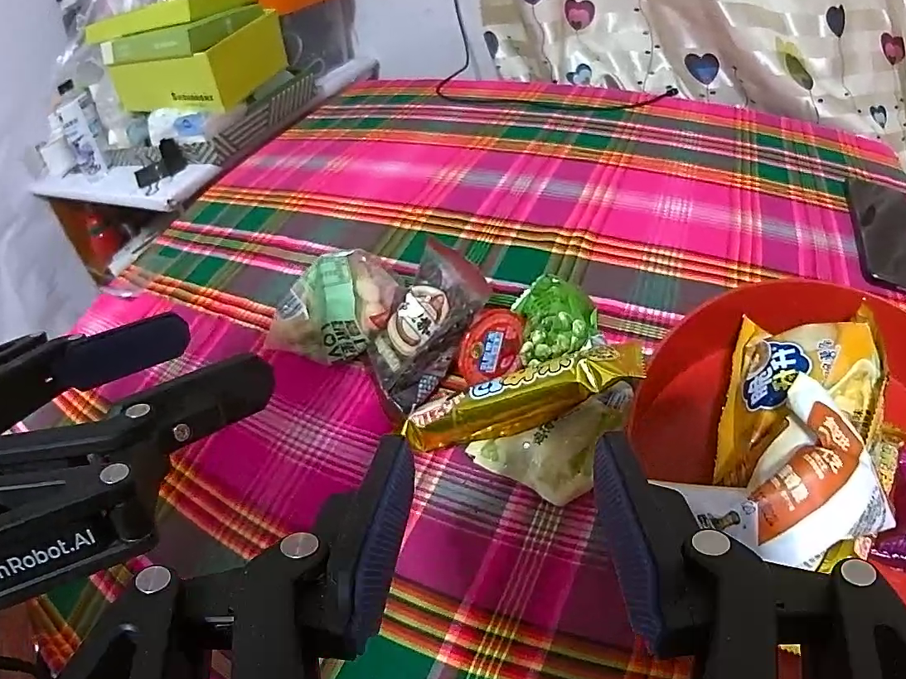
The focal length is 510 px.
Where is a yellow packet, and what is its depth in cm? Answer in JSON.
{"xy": [513, 402], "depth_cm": 22.9}
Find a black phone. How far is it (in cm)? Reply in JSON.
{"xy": [891, 246], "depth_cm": 33.0}
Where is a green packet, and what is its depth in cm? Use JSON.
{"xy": [559, 316], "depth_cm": 26.3}
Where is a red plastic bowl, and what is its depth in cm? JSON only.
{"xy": [679, 392], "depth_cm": 25.8}
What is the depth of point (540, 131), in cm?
51.7
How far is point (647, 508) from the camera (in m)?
0.088
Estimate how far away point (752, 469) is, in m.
0.174
